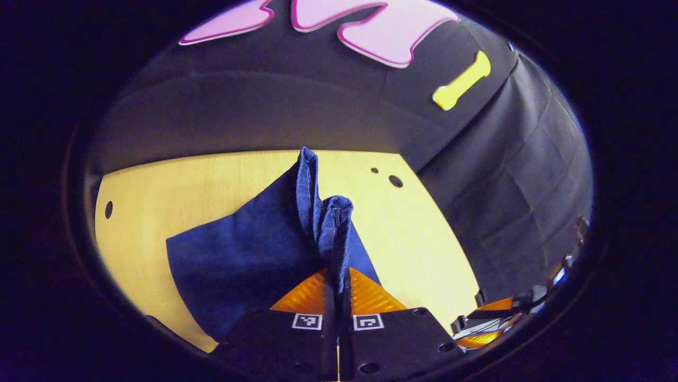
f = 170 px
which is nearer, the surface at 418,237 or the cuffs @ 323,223 The cuffs @ 323,223
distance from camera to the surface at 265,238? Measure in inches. 8 in
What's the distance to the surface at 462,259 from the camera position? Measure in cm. 42 cm
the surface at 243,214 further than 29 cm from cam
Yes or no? No
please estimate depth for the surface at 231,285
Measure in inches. 6 in
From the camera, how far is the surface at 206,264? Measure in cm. 16 cm
